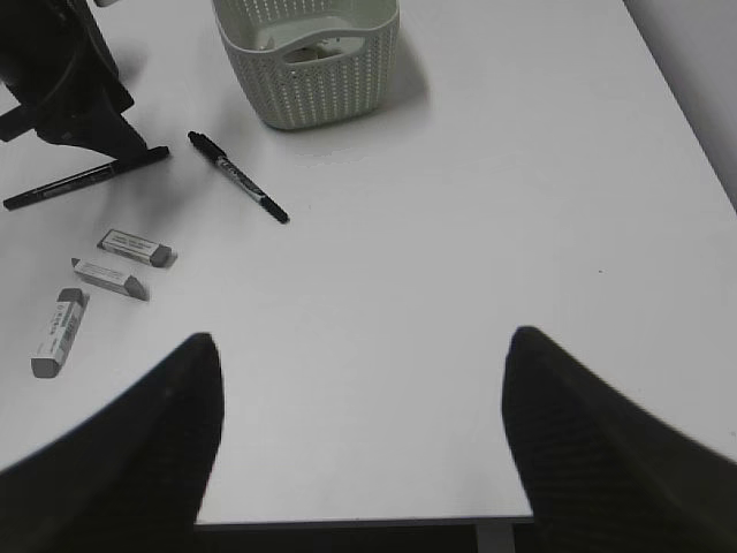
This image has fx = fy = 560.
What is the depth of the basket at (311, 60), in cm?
47.0
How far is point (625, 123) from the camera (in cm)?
49.6
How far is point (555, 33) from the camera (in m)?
0.578
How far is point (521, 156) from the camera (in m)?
0.481
